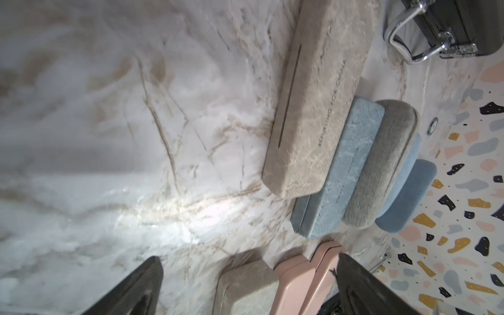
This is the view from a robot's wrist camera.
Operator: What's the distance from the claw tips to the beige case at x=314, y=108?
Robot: 0.113 m in a straight line.
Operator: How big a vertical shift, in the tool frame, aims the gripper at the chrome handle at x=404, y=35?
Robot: The chrome handle at x=404, y=35 is 0.123 m up.
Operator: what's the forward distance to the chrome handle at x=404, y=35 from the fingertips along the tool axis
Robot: The chrome handle at x=404, y=35: 0.208 m.
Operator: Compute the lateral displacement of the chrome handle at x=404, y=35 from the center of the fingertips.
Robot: Roughly 0.198 m to the right for the chrome handle at x=404, y=35.
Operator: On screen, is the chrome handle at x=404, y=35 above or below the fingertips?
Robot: The chrome handle at x=404, y=35 appears above the fingertips in the image.
